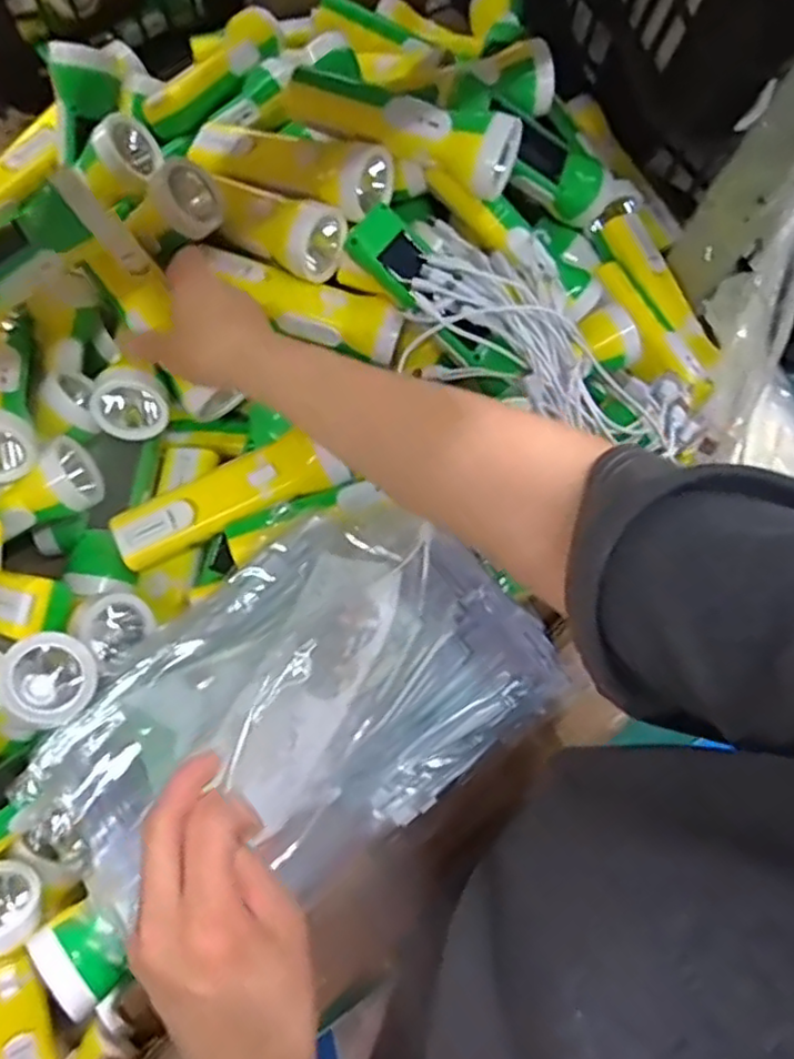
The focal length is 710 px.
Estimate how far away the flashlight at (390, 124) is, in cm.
50.2
